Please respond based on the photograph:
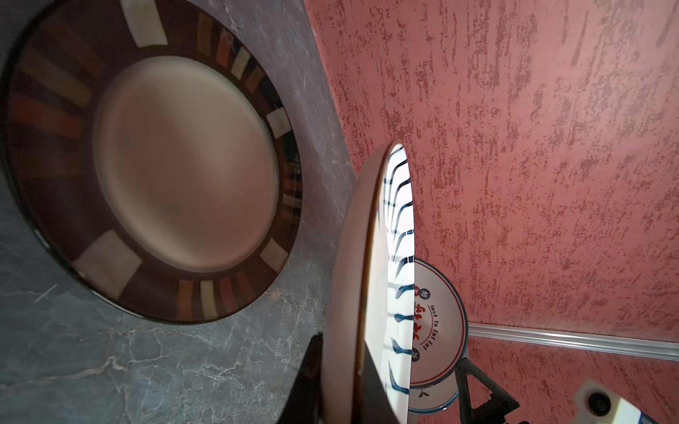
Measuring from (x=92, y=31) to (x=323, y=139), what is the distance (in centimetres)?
32.0

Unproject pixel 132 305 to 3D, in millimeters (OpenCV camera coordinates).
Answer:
(-114, 49, 132)

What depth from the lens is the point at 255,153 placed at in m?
0.246

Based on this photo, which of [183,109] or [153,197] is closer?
[153,197]

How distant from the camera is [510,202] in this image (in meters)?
0.530

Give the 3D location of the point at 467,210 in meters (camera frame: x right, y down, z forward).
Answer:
(0.316, -0.001, 0.575)

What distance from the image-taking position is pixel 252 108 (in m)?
0.241

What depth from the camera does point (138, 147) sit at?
0.151 metres

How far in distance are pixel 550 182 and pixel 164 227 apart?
0.634 meters

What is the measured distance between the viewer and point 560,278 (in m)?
0.633

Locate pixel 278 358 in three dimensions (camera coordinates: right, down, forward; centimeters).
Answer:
(-6.9, 16.3, 28.1)

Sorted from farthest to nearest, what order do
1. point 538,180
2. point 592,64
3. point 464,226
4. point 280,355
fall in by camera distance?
point 464,226 > point 538,180 > point 592,64 > point 280,355

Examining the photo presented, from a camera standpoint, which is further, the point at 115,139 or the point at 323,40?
the point at 323,40

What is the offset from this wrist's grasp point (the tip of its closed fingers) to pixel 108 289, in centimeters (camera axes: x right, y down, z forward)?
(-11.8, -1.3, 2.9)

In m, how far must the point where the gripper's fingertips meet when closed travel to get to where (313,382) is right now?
0.026

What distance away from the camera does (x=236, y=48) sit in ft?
0.701

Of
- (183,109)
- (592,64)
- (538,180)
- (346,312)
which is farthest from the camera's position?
(538,180)

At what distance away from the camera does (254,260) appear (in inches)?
9.08

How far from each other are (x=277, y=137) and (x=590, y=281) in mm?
832

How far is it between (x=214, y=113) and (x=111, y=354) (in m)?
0.172

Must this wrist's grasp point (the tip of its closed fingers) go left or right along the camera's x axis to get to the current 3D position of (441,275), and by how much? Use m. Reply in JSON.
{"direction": "right", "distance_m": 0.182}

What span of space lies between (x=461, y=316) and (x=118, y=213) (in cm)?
42.4

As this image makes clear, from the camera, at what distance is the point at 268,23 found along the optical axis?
0.982 ft

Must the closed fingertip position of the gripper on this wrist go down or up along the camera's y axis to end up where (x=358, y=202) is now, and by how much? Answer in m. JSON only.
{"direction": "up", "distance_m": 0.053}

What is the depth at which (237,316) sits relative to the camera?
23.0cm

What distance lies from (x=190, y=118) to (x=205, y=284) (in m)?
0.120

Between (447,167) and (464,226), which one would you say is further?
(464,226)
